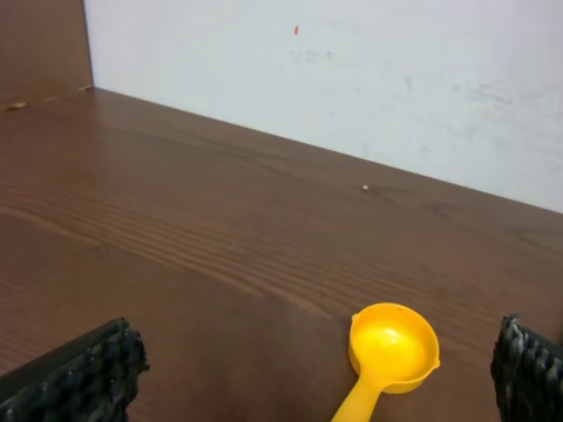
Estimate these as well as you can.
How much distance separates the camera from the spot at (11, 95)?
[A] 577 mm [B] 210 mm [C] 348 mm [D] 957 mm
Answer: A
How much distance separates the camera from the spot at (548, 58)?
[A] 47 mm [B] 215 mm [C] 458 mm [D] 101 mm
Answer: C
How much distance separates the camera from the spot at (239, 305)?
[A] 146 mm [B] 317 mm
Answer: B
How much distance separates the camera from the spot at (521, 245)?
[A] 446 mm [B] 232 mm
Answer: A
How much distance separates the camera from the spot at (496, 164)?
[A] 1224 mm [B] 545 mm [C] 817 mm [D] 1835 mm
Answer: B
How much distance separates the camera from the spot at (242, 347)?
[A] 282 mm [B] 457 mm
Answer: A
